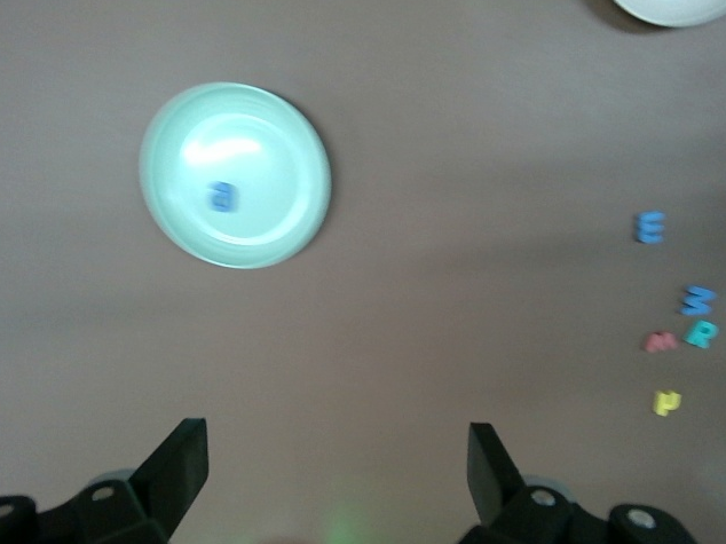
Given 30 cm, is the point at [576, 427] nearer the camera than that?
(1) No
(2) Yes
-> (1)
camera distance: the point at [550, 22] less than the point at [162, 355]?
(1) No
(2) Yes
-> (2)
The point at [46, 202] — depth?
(1) 32.4 cm
(2) 51.9 cm
(3) 20.2 cm
-> (2)
